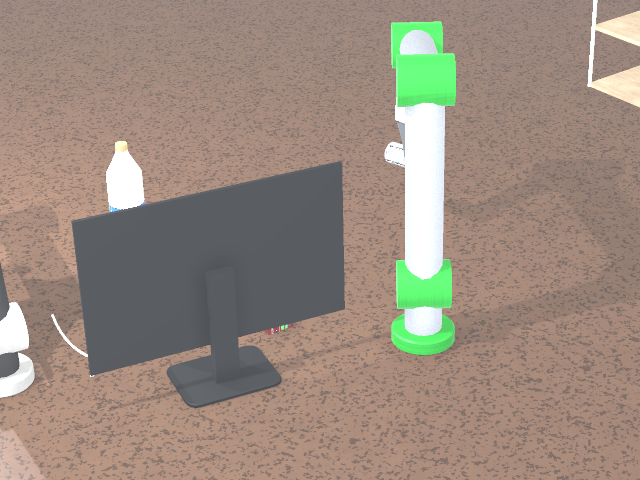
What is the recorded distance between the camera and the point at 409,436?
297.3 cm

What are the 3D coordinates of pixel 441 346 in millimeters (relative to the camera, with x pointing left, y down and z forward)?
(-271, 238, 3232)

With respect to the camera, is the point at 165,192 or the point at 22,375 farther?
the point at 165,192

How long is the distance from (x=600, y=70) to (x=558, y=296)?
144.3 cm

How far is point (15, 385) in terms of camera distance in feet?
10.252

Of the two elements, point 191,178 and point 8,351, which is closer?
point 8,351

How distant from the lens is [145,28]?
511.2 cm

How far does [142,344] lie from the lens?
3.044m

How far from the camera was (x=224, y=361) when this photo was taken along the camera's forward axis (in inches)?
122.87

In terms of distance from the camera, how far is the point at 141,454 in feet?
9.648

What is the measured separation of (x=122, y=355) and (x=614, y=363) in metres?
1.073

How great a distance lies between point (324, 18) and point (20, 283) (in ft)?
6.498

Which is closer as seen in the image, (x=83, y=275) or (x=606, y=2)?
(x=83, y=275)

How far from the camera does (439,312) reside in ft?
10.611

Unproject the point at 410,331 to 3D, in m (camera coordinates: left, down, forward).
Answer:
(-0.203, 0.205, 3.252)

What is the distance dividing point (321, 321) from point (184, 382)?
39.2 centimetres

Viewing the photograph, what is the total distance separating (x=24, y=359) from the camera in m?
3.196
